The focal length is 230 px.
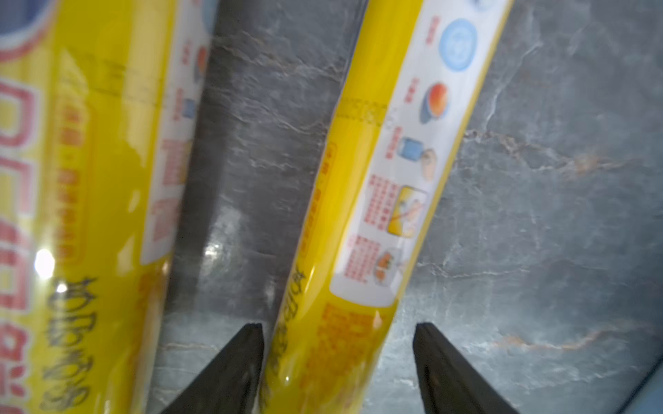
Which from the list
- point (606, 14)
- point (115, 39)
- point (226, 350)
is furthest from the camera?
point (606, 14)

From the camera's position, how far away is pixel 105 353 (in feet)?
0.20

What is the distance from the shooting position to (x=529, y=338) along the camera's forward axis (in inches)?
5.58

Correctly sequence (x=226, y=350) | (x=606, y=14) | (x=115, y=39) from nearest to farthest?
(x=115, y=39) → (x=226, y=350) → (x=606, y=14)

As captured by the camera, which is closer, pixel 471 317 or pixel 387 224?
pixel 387 224

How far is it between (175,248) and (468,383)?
4.30 inches

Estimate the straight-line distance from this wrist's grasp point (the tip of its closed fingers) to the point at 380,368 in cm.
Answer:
5.4

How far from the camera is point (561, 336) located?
0.15 m

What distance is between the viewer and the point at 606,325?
0.496ft

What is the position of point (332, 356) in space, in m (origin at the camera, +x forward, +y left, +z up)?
(0.072, 0.000, -0.044)

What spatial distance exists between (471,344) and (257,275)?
12.7cm

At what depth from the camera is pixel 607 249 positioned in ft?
0.44

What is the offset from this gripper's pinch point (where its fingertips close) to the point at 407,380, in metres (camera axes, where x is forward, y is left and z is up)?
(0.038, -0.043, -0.044)

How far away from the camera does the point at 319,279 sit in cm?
6.9

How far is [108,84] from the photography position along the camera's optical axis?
1.83 inches

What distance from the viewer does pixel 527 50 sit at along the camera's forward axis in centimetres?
9.8

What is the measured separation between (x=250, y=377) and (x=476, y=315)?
11.9cm

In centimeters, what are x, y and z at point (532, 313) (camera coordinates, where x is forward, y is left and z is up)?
(13.7, -11.8, -6.1)

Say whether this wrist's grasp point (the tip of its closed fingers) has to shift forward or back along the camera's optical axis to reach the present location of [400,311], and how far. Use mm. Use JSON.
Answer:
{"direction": "forward", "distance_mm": 24}

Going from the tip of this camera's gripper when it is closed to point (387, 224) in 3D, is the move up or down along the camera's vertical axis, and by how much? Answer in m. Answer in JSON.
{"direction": "up", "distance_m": 0.045}

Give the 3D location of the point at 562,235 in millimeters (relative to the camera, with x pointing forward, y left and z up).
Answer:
(126, -125, -16)

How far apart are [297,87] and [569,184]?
14.2cm

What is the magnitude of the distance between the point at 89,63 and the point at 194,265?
7.1cm

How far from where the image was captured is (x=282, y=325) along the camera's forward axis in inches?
3.11

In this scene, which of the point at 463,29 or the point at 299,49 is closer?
the point at 463,29

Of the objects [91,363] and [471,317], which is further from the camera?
[471,317]

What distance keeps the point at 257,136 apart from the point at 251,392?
0.285 feet
